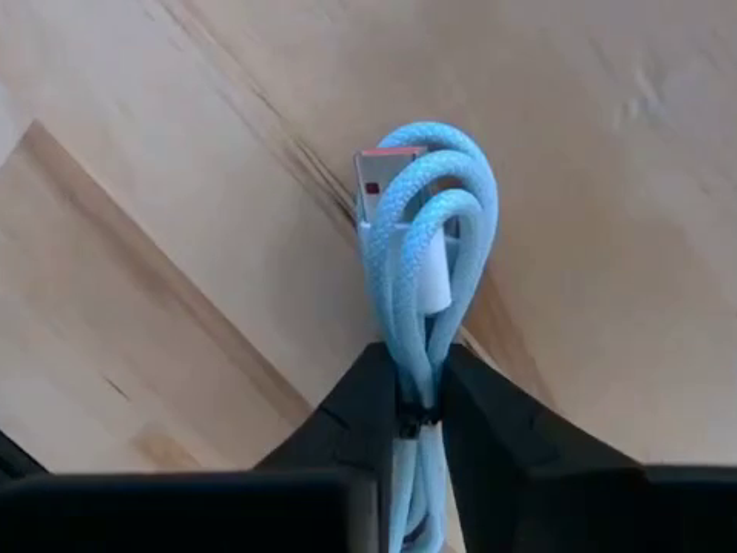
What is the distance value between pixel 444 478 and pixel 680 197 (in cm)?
6.9

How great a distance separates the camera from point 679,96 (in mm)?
74

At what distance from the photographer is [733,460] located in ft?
0.302

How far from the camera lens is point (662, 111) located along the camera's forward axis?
0.075m

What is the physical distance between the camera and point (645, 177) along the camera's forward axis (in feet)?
0.260

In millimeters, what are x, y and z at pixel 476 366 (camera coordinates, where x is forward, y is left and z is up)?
(90, -20, -16)

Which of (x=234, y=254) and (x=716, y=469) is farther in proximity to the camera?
(x=234, y=254)

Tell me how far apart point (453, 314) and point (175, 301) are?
59mm

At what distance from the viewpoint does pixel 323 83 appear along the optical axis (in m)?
0.082

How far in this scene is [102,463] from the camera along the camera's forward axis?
0.427ft

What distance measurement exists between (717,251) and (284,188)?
0.075 metres

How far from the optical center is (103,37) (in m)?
0.085

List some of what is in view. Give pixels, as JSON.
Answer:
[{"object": "light blue USB cable", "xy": [421, 231]}]

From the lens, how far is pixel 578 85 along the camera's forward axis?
76 mm

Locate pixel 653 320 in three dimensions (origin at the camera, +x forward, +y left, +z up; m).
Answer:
(0.084, -0.049, -0.008)

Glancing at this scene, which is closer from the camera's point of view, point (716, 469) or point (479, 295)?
point (716, 469)

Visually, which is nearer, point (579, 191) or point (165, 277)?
point (579, 191)

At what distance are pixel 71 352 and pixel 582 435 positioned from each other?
0.362ft
